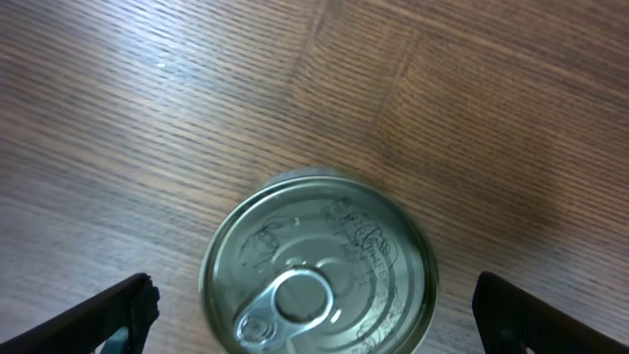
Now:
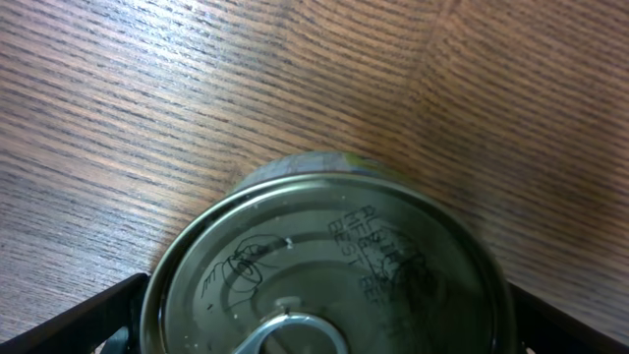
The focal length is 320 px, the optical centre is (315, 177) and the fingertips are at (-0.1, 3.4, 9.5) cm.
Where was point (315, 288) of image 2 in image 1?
[312, 251]
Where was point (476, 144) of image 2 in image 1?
[422, 162]
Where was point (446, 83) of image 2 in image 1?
[400, 121]
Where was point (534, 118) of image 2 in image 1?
[460, 145]
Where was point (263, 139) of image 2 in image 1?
[276, 157]
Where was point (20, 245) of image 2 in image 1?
[92, 234]
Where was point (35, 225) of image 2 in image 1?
[106, 219]
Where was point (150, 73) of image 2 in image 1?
[200, 111]
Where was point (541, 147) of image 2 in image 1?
[465, 164]
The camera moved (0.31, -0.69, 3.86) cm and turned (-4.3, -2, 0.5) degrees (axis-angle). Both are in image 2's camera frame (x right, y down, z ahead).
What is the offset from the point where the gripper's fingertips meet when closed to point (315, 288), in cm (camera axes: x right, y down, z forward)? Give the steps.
Same point in image 1: (312, 251)
Lens distortion: small
With the camera's turn undone = (312, 251) rotated by (4.3, 2, -0.5) degrees = (324, 226)
Disparity in y = 226 - 288 = -62 px
Pixels from centre = 226 - 177 = 49 px
Depth = (focal length · move down - pixels from centre · move ahead) / disparity = (320 · (-0.69) - 49 · 3.86) / (-62) = (-220.8 - 189.14) / (-62) = -409.94 / (-62) = 6.6 cm
Right of the camera = (x - centre x) · depth / focal length = (315 - 315) · 6.6 / 320 = 0.0 cm
Down from the camera = (y - centre y) · depth / focal length = (288 - 177) · 6.6 / 320 = 2.3 cm
Offset = (right, down, depth) - fingertips = (0.0, 2.3, 6.6) - (-0.1, 3.4, 9.5) = (0.1, -1.1, -2.9) cm
Is that point where the fingertips would close? no
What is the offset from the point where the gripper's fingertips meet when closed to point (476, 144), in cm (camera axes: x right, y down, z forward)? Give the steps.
Same point in image 1: (422, 162)
Lens distortion: small
With the camera's turn undone = (422, 162) rotated by (4.3, 2, -0.5) degrees = (435, 136)
Disparity in x = 435 - 476 = -41 px
Pixels from centre = 435 - 315 = 120 px
Depth = (focal length · move right - pixels from centre · move ahead) / disparity = (320 · 0.31 - 120 · 3.86) / (-41) = (99.2 - 463.2) / (-41) = -364 / (-41) = 8.9 cm
Right of the camera = (x - centre x) · depth / focal length = (476 - 315) · 8.9 / 320 = 4.5 cm
Down from the camera = (y - centre y) · depth / focal length = (144 - 177) · 8.9 / 320 = -0.9 cm
Offset = (right, down, depth) - fingertips = (4.5, -0.9, 8.9) - (-0.1, 3.4, 9.5) = (4.6, -4.3, -0.6) cm
Is that point where the fingertips would close? no
